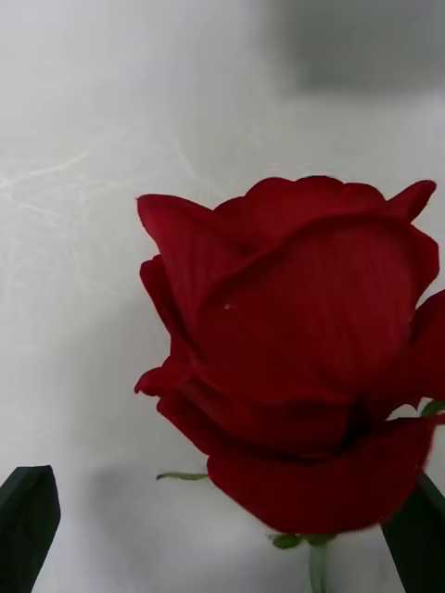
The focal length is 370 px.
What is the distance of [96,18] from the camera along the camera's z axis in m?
0.139

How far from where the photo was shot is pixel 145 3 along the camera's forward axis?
140 millimetres

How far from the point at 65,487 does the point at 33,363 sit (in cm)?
4.4

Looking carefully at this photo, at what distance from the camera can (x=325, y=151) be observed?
13.3 cm

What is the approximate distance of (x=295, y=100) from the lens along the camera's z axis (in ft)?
0.444

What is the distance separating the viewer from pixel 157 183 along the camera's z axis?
0.436 feet

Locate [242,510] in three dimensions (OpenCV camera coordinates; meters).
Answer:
(0.007, 0.073, 0.122)

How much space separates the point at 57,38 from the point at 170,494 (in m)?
0.174

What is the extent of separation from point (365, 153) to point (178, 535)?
0.150 m

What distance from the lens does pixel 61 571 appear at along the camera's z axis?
12.1 centimetres

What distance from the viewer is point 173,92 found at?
136 millimetres

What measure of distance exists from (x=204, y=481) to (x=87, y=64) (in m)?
0.159

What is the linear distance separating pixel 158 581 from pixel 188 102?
17.0 centimetres

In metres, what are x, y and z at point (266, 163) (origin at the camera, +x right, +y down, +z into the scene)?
(0.017, -0.049, 0.133)

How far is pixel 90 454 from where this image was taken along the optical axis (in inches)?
4.89

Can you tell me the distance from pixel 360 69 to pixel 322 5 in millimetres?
30

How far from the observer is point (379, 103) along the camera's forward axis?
13.5 cm

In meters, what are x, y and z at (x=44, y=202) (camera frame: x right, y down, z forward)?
(-0.065, -0.035, 0.133)
